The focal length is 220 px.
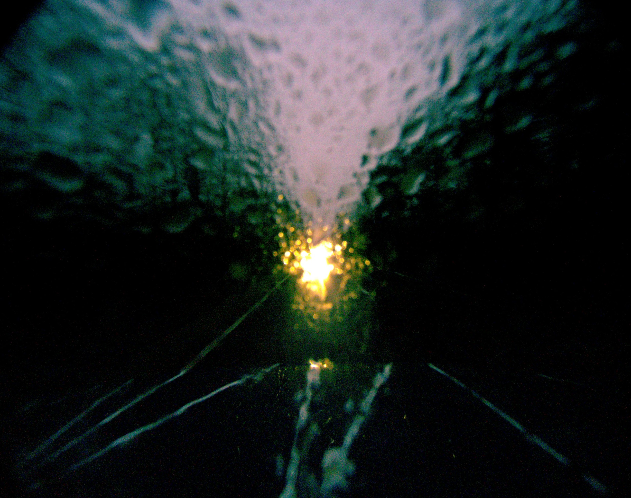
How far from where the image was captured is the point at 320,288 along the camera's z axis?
30.6 feet

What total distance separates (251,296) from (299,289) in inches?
73.8

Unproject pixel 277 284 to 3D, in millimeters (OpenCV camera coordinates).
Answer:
(-1934, 1633, 10921)

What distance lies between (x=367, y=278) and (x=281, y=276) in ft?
17.8

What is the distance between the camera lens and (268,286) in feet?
35.1

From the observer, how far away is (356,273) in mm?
14516

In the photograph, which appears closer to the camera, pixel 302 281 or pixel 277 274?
pixel 302 281

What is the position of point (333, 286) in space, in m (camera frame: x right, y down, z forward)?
(0.75, 1.52, 9.76)

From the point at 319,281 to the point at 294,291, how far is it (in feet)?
8.87

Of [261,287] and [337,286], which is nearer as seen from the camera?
[337,286]

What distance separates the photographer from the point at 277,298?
24.9 ft

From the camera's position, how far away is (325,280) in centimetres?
1117

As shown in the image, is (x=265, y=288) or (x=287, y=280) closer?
(x=265, y=288)

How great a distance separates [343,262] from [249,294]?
55.9 ft

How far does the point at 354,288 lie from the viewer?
29.4 ft

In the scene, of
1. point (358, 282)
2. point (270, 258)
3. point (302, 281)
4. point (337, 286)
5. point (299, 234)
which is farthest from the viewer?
point (299, 234)

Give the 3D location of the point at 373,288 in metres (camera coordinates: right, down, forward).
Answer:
(2.35, 1.52, 9.21)

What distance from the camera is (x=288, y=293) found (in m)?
8.64

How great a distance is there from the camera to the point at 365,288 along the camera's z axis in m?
9.10

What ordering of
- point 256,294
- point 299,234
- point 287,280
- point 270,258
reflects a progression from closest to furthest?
point 256,294 < point 287,280 < point 270,258 < point 299,234

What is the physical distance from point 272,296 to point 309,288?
180cm

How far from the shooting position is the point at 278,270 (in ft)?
60.7

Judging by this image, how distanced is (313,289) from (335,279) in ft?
10.2
